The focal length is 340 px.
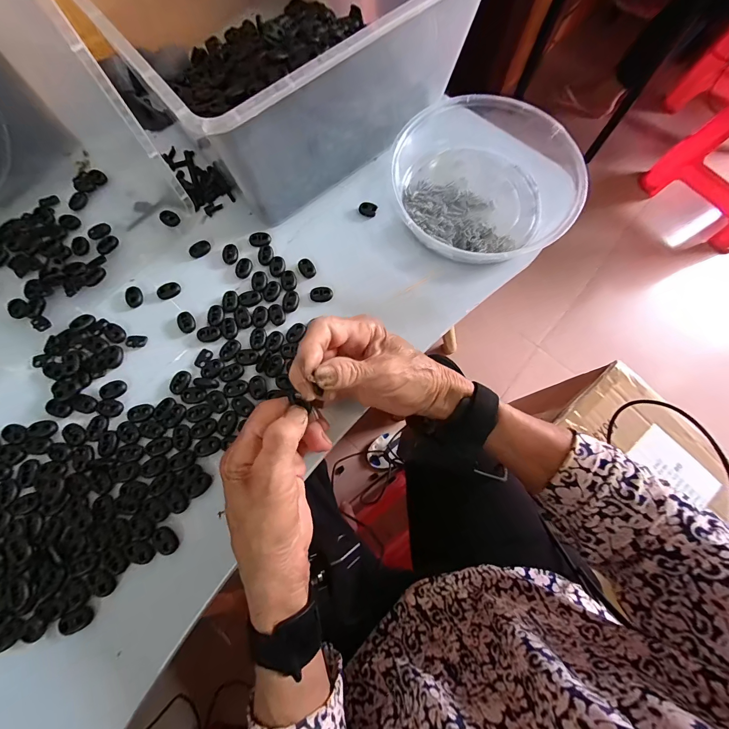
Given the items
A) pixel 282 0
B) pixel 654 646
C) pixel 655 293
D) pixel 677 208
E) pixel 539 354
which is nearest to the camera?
pixel 654 646

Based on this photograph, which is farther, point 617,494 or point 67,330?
point 67,330

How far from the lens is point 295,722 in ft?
0.71

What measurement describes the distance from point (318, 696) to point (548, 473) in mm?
232

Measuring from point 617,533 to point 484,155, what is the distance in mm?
386

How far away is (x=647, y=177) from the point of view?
53.53 inches

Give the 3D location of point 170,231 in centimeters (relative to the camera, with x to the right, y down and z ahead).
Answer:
(-20.3, -13.9, 35.9)

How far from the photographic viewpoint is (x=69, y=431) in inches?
11.69

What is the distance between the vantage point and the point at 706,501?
533mm

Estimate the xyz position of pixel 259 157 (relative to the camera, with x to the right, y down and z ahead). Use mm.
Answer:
(-84, -166, 275)

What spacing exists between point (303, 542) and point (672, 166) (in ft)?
5.82

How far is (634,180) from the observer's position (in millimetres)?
1408

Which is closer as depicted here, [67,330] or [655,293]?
[67,330]

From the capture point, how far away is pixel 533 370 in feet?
3.42

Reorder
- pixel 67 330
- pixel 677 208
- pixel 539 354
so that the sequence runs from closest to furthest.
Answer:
pixel 67 330 < pixel 539 354 < pixel 677 208

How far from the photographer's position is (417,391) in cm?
25.9

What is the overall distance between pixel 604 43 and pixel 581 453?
192.7cm

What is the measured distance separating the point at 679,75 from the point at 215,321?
2040 mm

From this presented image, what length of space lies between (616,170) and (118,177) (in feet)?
5.94

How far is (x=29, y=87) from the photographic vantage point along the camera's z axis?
322 mm

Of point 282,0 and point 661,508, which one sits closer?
point 661,508

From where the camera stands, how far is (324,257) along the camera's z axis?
0.36m

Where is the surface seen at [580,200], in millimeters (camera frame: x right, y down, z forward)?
(203, -154, 323)
